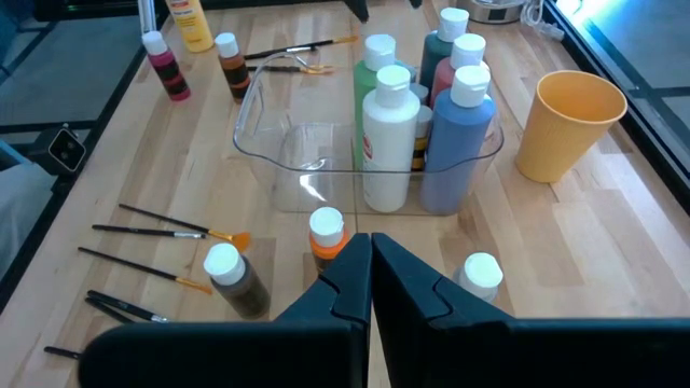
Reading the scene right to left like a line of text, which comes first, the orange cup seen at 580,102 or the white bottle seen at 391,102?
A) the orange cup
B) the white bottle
A
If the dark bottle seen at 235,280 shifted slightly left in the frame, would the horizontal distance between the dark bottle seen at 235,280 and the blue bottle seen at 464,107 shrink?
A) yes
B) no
B
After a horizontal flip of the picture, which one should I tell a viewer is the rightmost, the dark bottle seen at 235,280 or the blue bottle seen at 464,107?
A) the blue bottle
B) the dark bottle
B
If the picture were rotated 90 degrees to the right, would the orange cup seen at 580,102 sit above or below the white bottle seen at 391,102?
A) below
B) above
A
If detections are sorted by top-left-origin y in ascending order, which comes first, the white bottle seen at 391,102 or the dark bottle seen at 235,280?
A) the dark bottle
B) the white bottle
B
